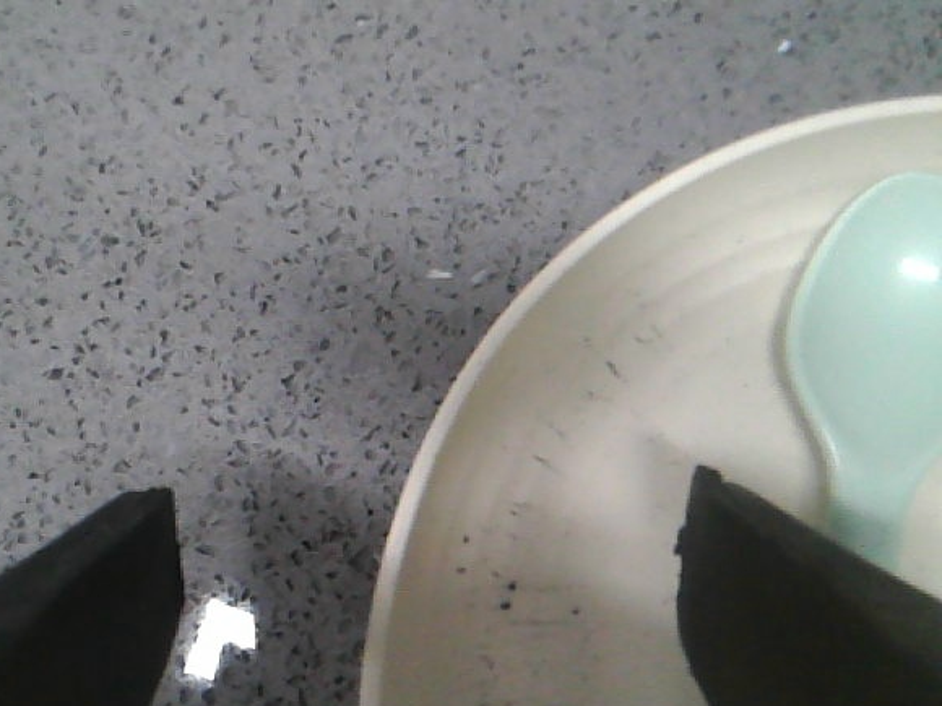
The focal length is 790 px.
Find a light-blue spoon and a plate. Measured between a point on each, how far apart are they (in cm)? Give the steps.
Light-blue spoon: at (864, 325), depth ≈ 14.4 cm
Plate: at (525, 656), depth ≈ 14.4 cm
Offset in the image plane ≈ 8.5 cm
Depth offset = 14.4 - 14.4 = 0.0 cm
Distance = √(offset in the image plane² + depth offset²) = √(8.5² + 0.0²) = 8.5 cm
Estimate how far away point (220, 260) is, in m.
0.17
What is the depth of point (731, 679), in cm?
9.4
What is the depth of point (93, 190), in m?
0.17
